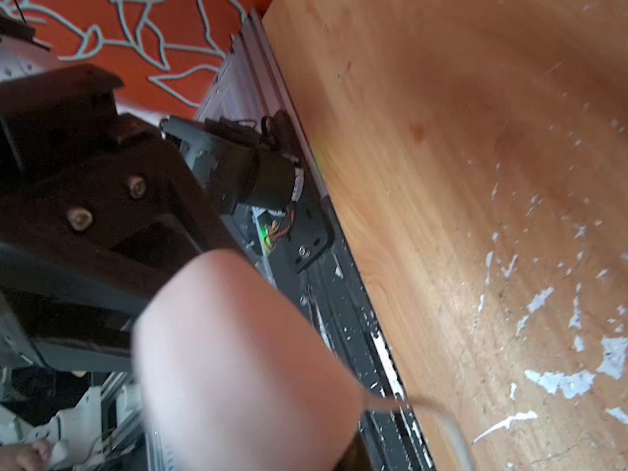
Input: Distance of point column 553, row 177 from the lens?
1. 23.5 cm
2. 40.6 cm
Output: 1. 23.5 cm
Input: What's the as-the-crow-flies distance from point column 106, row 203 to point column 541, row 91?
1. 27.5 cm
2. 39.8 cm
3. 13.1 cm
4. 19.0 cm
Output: 1. 27.5 cm
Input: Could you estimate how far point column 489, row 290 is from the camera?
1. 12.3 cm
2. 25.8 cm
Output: 2. 25.8 cm
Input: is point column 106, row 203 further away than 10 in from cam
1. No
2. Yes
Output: 1. No
